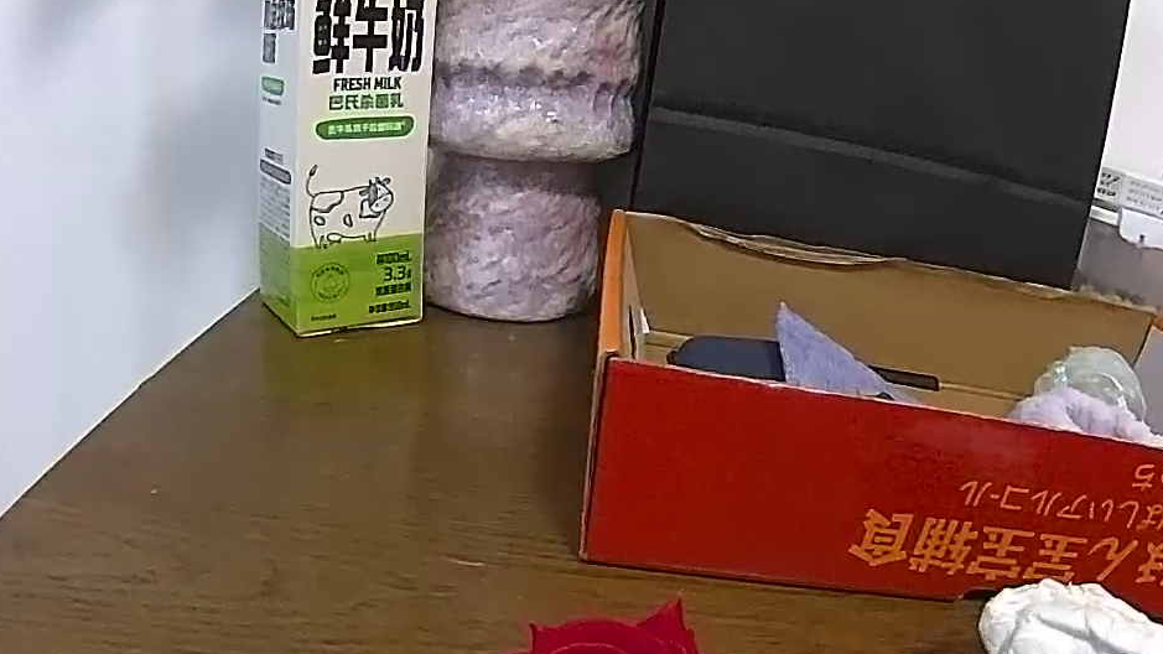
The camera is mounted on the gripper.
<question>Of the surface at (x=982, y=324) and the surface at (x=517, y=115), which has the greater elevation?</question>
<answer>The surface at (x=517, y=115)</answer>
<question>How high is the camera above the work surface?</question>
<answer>About 16.6 centimeters</answer>
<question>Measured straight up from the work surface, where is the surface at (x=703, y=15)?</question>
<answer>About 17.9 centimeters</answer>
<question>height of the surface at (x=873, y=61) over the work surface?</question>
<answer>About 17.1 centimeters</answer>
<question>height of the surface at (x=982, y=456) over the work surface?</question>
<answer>About 5.8 centimeters</answer>
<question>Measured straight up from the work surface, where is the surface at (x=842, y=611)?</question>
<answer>About 0.0 centimeters</answer>
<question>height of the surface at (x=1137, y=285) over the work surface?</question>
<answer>About 7.8 centimeters</answer>
